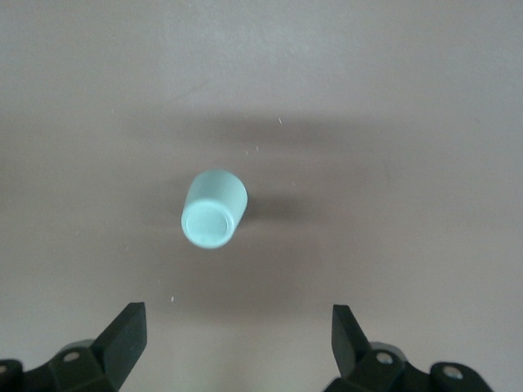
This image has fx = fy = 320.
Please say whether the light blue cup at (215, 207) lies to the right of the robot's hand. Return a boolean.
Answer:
False
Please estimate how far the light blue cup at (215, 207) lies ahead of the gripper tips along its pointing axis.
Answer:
Around 16.1 cm forward.
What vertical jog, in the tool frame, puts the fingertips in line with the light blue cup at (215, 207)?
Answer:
The gripper should go 3.1 cm up.
